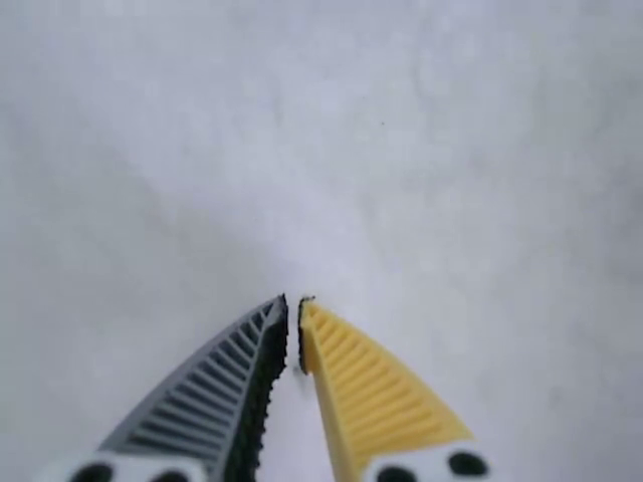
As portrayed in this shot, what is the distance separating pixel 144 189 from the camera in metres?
0.138

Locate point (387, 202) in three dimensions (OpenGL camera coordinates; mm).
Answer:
(19, 12, -136)

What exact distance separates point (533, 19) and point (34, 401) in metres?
0.197

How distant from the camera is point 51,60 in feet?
0.433

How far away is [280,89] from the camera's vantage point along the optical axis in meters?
0.130

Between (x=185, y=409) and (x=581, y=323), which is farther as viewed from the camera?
(x=581, y=323)

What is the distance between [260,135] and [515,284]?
8.9 cm

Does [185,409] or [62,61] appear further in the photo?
[62,61]

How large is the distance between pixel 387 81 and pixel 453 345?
8.3cm

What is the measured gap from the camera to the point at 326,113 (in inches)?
5.16

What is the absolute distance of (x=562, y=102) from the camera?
0.419 ft

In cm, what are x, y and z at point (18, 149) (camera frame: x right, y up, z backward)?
(-9.2, 2.8, -13.8)

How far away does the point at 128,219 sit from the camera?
141 millimetres

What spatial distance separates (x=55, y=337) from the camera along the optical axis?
151 mm

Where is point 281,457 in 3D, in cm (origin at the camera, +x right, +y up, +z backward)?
(-1.4, -7.3, -15.6)

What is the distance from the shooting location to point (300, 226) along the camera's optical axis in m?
0.138

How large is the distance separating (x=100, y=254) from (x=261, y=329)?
6.4 centimetres

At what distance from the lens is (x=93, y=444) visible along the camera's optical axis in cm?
15.8

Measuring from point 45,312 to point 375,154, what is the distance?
0.386 ft

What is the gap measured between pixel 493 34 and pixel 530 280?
0.072 metres
